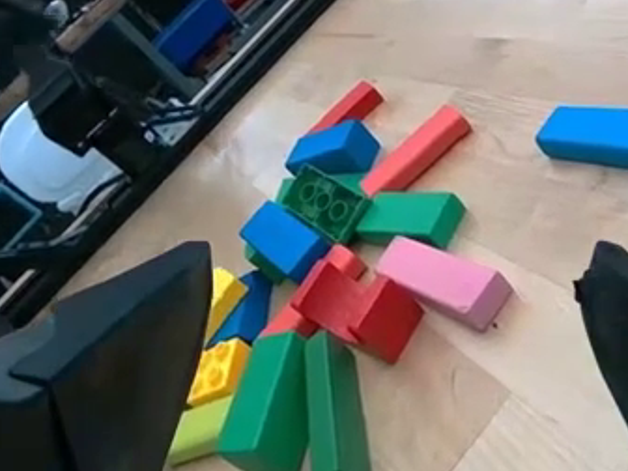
> Does a leftward translation of the gripper move it away from the blue brick located at <339, 148>?
No.
> Should the long red block located at <436, 137> go left or right, in this view, to end up in line with the gripper?
Left.
> After the gripper moves 42 cm in its pointing direction, are the fingertips beyond the point level with the long red block located at <436, 137>?
Yes.
